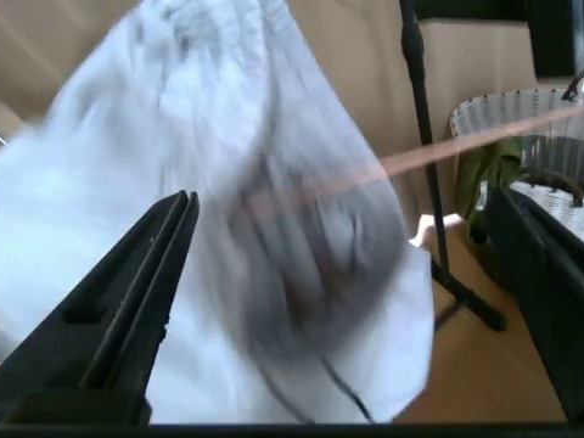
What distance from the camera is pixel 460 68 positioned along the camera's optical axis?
959 millimetres

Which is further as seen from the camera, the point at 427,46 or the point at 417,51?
the point at 427,46

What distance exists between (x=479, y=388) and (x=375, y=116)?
2.474 ft

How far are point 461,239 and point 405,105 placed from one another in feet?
1.836

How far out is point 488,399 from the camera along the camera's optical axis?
3.286 ft

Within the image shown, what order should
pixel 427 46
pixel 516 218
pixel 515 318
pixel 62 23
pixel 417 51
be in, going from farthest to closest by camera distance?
pixel 515 318
pixel 427 46
pixel 417 51
pixel 62 23
pixel 516 218

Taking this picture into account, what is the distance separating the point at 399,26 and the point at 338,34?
0.457ft

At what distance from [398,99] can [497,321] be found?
0.674 metres

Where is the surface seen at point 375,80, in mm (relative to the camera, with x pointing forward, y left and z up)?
(854, -179, 298)

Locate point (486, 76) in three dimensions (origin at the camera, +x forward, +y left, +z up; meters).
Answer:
(1.019, -0.507, 0.374)

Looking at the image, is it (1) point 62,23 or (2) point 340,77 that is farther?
(2) point 340,77

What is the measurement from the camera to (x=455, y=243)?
4.194 ft

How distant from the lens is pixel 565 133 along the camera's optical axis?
3.326 ft

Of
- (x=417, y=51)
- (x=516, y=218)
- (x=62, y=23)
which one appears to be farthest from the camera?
(x=417, y=51)

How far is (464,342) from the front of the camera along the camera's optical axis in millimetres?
1101

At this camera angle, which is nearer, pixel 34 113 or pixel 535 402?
pixel 34 113

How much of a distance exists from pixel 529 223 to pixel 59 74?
2.132ft

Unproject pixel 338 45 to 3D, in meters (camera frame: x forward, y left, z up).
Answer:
(0.771, -0.091, 0.337)

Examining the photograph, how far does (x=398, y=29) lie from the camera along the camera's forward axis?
31.65 inches

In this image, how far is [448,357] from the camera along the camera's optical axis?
1.091m

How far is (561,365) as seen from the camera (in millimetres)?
112

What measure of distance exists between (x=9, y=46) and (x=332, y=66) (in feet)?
1.707

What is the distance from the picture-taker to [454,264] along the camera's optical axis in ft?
4.067
